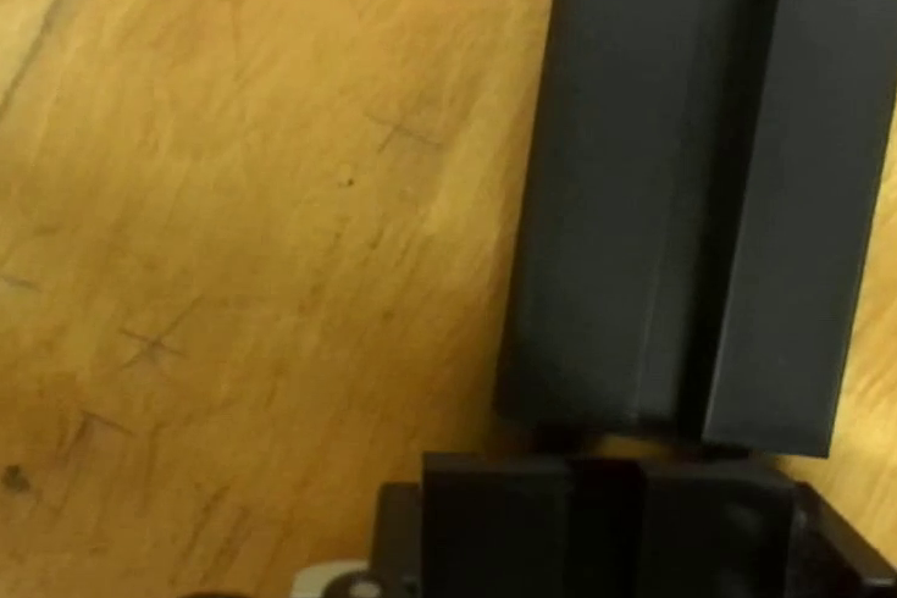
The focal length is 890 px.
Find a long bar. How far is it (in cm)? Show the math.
Pixel: (623, 208)
Edges: (529, 165), (873, 216)
Apparent size = √((873 - 529)² + (216 - 165)²) = 348 px
Real size ≈ 6.7 cm
Depth = focal length × real size / apparent size = 890 × 6.7 / 348 = 17.1 cm
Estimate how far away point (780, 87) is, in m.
0.166
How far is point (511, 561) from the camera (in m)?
0.152
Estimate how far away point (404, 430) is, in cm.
17.6
